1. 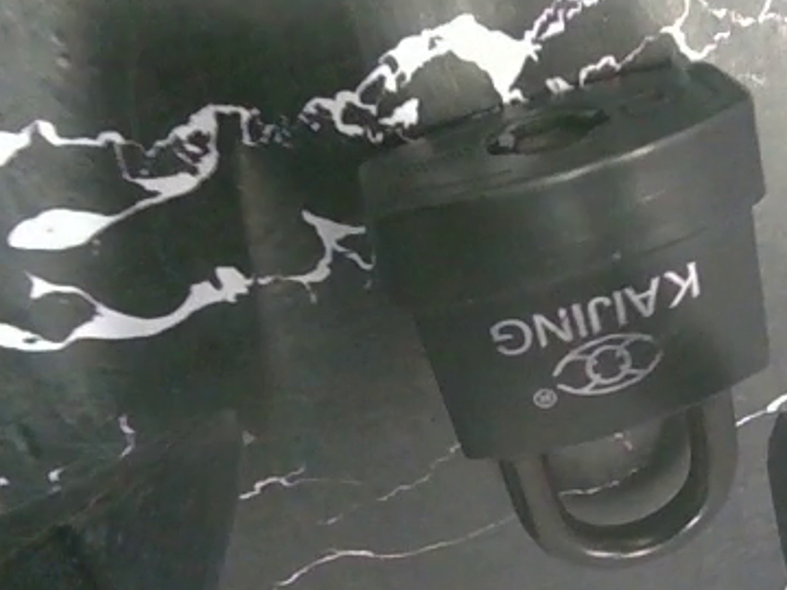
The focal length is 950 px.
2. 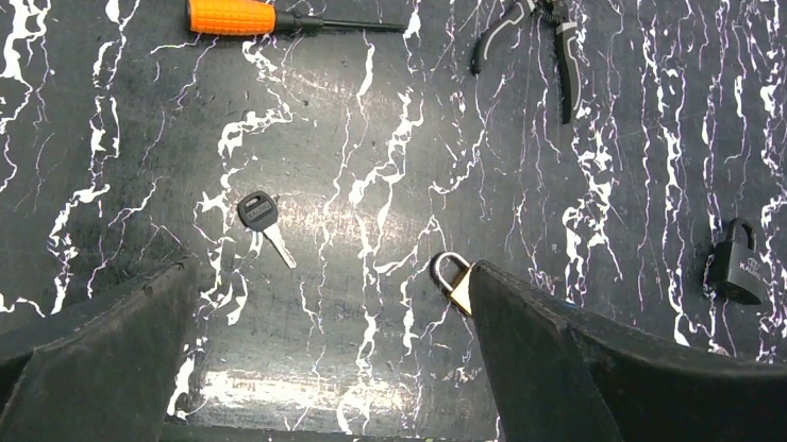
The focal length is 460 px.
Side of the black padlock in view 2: right.
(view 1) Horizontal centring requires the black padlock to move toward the left.
